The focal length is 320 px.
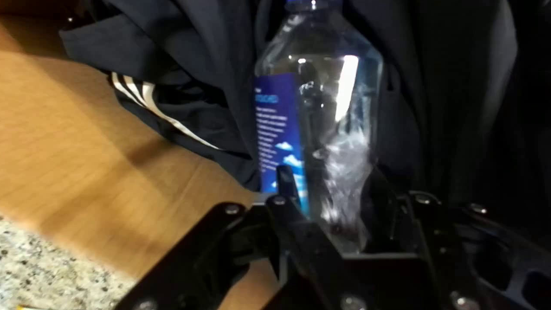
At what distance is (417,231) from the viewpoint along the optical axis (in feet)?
0.34

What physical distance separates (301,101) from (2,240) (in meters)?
0.34

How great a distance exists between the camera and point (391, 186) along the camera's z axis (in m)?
0.14

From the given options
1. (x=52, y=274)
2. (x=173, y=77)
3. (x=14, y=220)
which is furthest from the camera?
(x=52, y=274)

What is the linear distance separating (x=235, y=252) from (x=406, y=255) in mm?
58

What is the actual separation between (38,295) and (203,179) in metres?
0.25

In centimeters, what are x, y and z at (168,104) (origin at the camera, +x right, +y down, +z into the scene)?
(-7.4, -3.5, 22.1)

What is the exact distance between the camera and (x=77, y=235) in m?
0.14

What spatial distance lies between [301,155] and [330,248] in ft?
0.23

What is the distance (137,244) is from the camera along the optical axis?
15.7 centimetres

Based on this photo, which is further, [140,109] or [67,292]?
[67,292]

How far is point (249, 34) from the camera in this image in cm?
16.9

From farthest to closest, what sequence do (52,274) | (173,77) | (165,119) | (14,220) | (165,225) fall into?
(52,274), (165,119), (173,77), (165,225), (14,220)

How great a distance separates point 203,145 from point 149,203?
0.254 feet

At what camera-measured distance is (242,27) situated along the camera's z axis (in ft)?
0.55

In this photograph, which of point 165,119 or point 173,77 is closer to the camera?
point 173,77

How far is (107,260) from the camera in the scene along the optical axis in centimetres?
13.8

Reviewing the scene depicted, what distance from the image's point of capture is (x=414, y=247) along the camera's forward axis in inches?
4.22

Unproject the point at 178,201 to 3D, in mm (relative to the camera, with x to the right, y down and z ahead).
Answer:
(-64, 31, 208)

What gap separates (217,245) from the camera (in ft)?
0.33

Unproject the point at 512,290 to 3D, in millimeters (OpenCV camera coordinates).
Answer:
(78, 45, 104)

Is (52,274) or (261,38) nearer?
(261,38)

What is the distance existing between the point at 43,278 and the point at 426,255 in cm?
38.9
